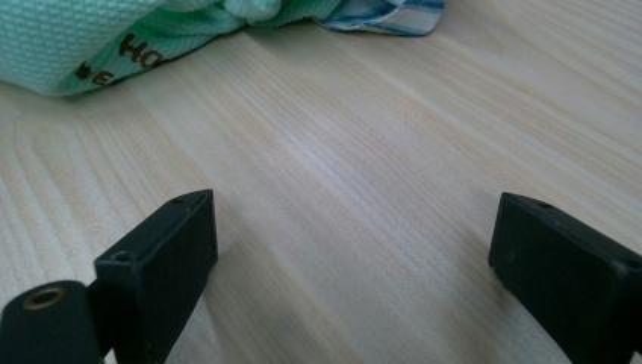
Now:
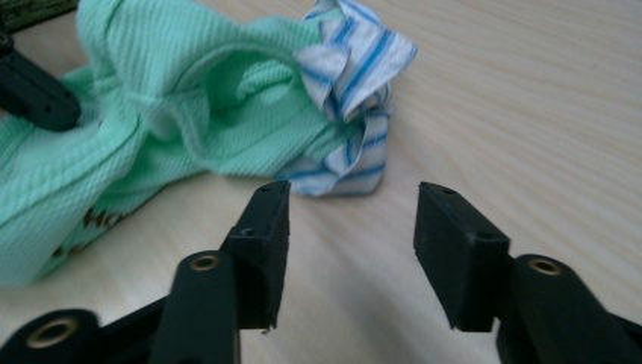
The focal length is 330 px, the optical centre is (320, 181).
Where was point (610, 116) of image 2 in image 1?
out of view
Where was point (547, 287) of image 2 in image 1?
on the gripper
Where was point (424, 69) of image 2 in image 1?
out of view
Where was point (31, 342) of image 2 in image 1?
on the gripper
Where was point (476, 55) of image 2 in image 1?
out of view
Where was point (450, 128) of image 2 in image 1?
out of view
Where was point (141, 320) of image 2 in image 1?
on the gripper
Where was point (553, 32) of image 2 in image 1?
out of view
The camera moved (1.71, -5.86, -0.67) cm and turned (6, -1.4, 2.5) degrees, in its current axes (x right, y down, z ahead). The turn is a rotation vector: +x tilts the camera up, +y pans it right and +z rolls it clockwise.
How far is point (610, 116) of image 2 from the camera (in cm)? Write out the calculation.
Same point in image 1: out of view, so can't triangulate
Depth: about 18.3 cm
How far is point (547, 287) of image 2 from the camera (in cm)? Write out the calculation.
Same point in image 1: it moves with the camera, so can't triangulate
Depth: about 6.1 cm
